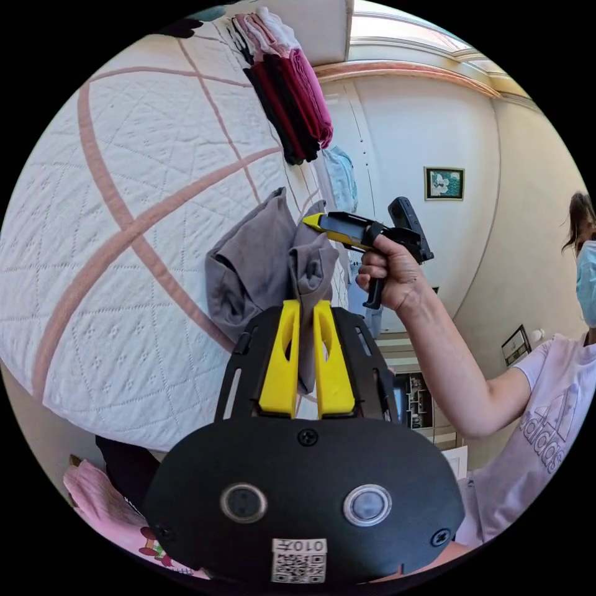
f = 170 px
Q: distance between the spot at pixel (239, 236) and the spot at pixel (330, 154)?
(A) 3505 millimeters
(B) 768 millimeters
(C) 1641 millimeters

C

Hey, which is nearer the camera, the spot at pixel (195, 400) or the spot at pixel (330, 154)?
(A) the spot at pixel (195, 400)
(B) the spot at pixel (330, 154)

A

What is the depth value of the spot at pixel (439, 194)?
(A) 2151 millimeters
(B) 1509 millimeters
(C) 1059 millimeters
(D) 3065 millimeters

B

Need depth of the spot at pixel (239, 236) from the camera.
(A) 89 millimeters
(B) 170 millimeters

B

From where this photo was taken, how far away is the spot at pixel (349, 153)?
(A) 3179 millimeters
(B) 951 millimeters
(C) 1422 millimeters
(D) 2126 millimeters

C

